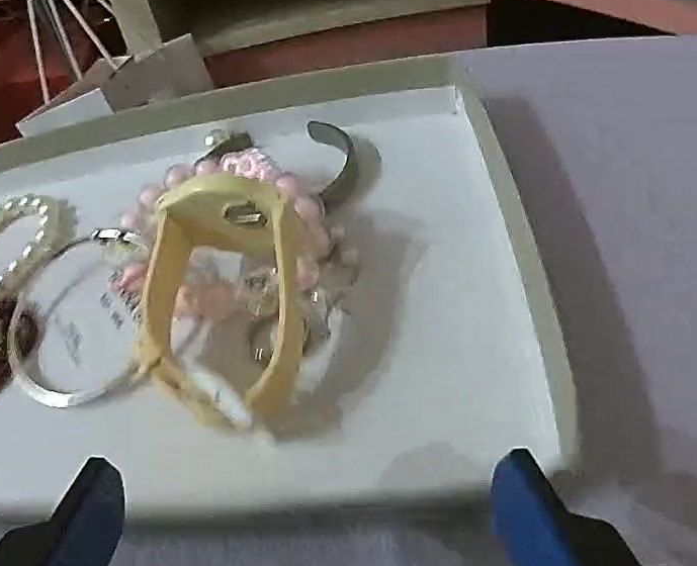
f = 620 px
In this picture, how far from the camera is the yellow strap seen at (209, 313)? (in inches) About 8.2 in.
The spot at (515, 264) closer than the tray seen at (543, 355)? No.
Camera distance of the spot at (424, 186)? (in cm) About 24.2 cm.
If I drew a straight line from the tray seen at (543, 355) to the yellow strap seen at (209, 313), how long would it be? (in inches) About 4.3 in.
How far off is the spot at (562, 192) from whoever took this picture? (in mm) About 232 mm.
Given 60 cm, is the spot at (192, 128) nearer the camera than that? Yes.
